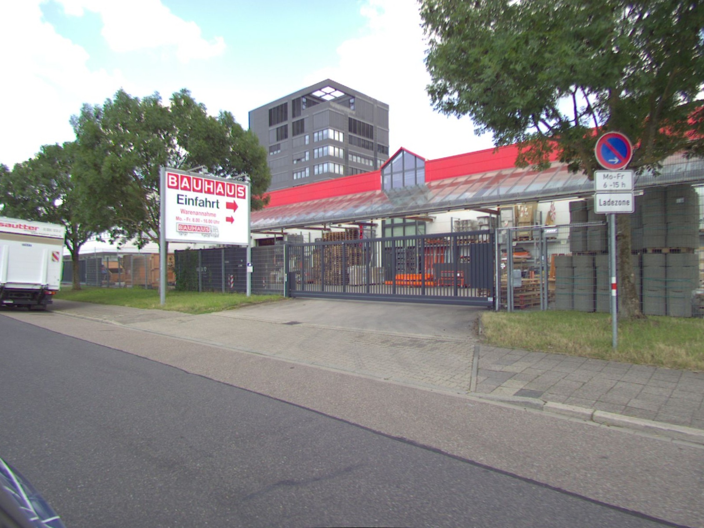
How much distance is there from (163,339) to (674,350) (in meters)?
10.6

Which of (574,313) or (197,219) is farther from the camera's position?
(197,219)

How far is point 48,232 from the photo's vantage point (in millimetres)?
18780

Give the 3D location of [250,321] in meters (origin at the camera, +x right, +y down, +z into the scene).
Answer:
(-2.94, 1.63, 12.80)

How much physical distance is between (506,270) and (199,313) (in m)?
10.3

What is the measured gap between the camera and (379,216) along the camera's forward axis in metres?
28.5

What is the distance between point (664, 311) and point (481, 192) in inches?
637

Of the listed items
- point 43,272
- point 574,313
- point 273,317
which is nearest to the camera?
point 574,313

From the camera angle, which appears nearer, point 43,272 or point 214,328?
point 214,328

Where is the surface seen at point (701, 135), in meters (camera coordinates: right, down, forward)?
(6.10, -2.18, 7.50)

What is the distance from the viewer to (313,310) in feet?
50.6

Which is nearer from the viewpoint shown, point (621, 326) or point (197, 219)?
point (621, 326)

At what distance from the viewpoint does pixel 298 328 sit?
11267mm

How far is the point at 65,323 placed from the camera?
14.7 m

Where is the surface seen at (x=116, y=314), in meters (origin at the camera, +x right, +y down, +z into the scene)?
(-9.13, 1.91, 17.27)

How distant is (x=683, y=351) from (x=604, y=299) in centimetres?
535

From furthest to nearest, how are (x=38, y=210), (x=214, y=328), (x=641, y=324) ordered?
(x=38, y=210) → (x=214, y=328) → (x=641, y=324)

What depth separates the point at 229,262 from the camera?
23.4 m

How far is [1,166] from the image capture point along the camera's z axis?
96.6 ft

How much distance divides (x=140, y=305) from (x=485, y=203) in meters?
17.7

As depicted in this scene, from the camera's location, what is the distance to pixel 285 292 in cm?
2029

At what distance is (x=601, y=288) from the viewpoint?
1148 cm

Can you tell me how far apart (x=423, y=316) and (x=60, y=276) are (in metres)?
15.8
